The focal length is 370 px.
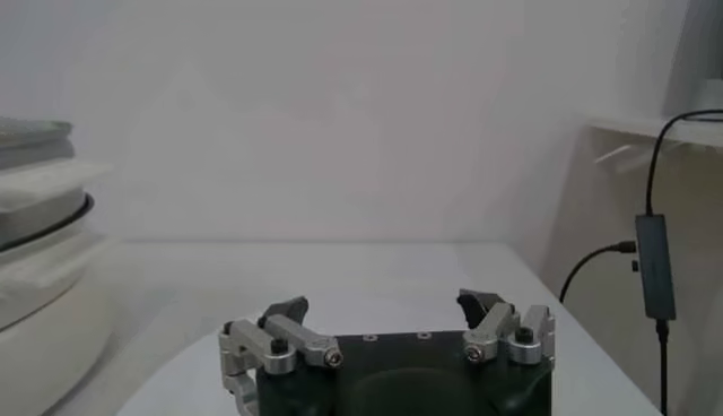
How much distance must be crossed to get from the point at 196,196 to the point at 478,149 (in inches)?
18.80

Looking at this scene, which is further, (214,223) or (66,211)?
(214,223)

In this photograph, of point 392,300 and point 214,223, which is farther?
point 214,223

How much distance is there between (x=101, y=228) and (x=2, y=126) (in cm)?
33.6

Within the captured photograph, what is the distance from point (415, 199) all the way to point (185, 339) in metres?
0.396

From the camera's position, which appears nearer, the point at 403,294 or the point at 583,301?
the point at 403,294

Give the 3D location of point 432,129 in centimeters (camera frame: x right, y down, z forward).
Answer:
(10.7, -13.5, 58.7)

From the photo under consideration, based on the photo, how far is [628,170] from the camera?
0.548 metres

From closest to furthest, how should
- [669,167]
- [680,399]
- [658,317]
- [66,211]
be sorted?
1. [66,211]
2. [658,317]
3. [669,167]
4. [680,399]

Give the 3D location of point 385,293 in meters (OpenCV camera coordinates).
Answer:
(0.028, 0.103, 0.491)

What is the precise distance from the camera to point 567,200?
0.619m

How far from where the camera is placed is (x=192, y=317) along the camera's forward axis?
437mm

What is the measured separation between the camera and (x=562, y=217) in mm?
630

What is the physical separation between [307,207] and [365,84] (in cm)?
22.3

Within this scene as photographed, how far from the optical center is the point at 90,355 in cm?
33.7

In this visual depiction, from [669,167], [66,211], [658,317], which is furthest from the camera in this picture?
[669,167]

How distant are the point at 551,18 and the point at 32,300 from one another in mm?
673

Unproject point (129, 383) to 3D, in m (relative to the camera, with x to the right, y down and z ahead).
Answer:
(-0.214, 0.153, 0.335)

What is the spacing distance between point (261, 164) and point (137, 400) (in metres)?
0.398

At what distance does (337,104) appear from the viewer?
576 millimetres

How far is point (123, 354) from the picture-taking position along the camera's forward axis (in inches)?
14.67

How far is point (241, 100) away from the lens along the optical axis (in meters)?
0.576

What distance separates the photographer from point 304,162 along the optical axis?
0.610 meters
